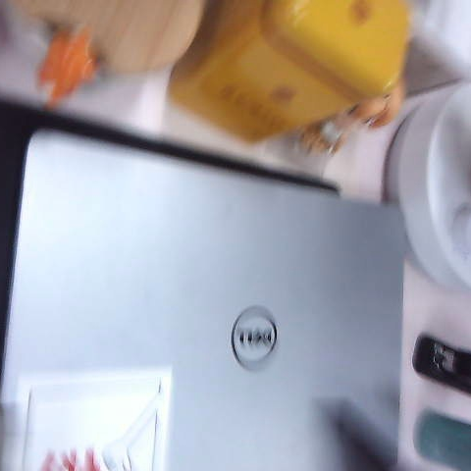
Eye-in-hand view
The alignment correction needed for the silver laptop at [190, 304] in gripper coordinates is 1.1 centimetres to the left and 11.5 centimetres down.
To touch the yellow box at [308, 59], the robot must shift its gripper 5.2 centimetres to the right, 3.9 centimetres up and 17.7 centimetres forward.
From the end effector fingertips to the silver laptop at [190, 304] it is 20.3 centimetres.
